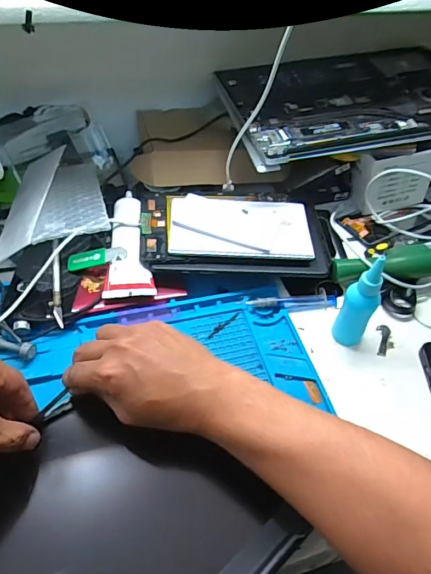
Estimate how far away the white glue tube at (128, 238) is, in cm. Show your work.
Edges: (127, 190), (135, 297)
Physical span ≈ 12.9 cm
Span in the image = √((135 - 127)² + (297 - 190)²) = 107 px
Focal length ≈ 440 px
Distance = focal length × physical span / span in the image = 440 × 12.9 / 107 = 53.0 cm
